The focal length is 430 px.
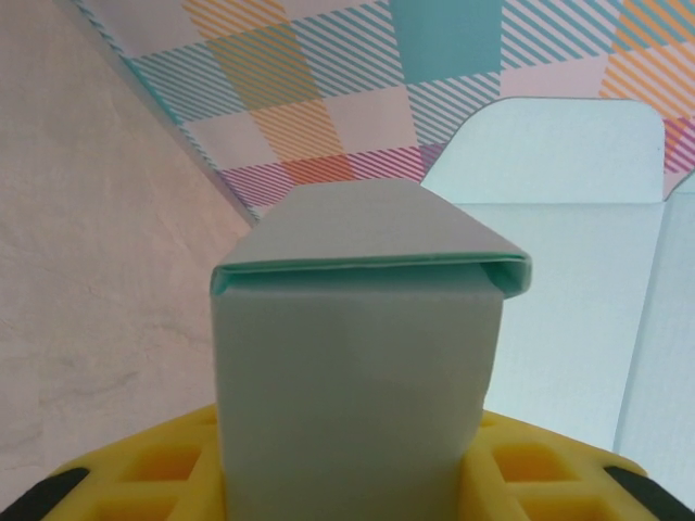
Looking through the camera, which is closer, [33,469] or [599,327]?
[599,327]

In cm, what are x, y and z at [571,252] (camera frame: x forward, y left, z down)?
(17.8, -9.7, -0.4)

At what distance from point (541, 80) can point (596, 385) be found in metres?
0.319

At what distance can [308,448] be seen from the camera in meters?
0.065

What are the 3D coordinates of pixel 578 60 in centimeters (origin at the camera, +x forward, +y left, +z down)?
(37.7, -21.2, -18.0)

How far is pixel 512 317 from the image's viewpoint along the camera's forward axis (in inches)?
7.01

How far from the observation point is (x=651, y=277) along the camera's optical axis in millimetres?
180

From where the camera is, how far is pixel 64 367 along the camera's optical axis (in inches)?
13.29

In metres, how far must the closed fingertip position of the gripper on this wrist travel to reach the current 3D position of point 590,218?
0.141

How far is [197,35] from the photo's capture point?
39.2 centimetres

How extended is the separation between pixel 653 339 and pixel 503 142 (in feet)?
0.362

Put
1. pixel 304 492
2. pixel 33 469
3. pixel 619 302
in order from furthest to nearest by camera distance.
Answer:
pixel 33 469
pixel 619 302
pixel 304 492

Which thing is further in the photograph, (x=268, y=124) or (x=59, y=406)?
(x=268, y=124)

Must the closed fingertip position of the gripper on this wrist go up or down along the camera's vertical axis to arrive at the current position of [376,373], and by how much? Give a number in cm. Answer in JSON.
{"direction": "up", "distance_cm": 1.9}

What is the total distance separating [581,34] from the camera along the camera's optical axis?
35.5 cm

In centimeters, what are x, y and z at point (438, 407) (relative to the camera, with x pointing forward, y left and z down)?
(6.3, -1.4, 2.2)

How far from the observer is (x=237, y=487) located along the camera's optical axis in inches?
2.56

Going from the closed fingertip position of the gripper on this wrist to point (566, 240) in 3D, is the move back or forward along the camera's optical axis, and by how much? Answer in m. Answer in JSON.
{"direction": "forward", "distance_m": 0.084}

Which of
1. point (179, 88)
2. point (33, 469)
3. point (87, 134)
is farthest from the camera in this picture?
point (179, 88)

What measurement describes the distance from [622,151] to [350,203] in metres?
0.122

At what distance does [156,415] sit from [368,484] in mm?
431

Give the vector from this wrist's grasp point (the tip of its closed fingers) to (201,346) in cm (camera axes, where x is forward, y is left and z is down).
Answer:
(41.5, 16.8, 6.6)

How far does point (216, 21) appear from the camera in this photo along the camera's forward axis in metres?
0.378

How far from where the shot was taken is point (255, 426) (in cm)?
6.3

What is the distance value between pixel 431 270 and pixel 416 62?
386 mm

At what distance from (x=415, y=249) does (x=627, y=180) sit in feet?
0.483

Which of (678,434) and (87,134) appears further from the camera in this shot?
(87,134)
